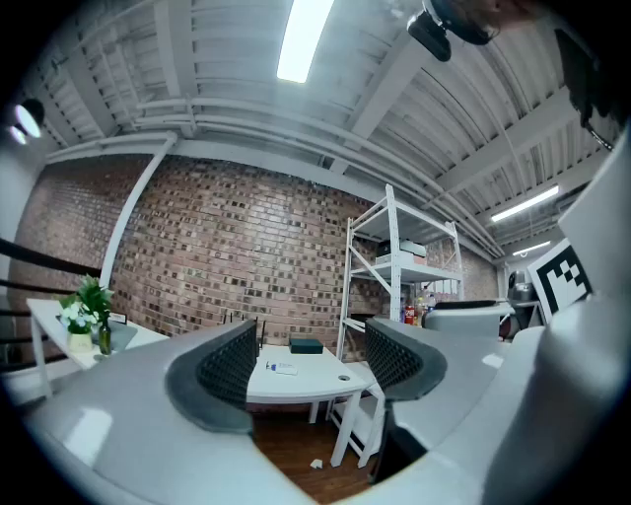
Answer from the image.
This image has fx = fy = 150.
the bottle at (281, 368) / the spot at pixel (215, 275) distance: 0.814 meters
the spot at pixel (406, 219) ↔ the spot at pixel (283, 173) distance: 1.261 meters
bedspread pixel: not in view
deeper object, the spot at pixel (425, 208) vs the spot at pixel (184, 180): the spot at pixel (425, 208)
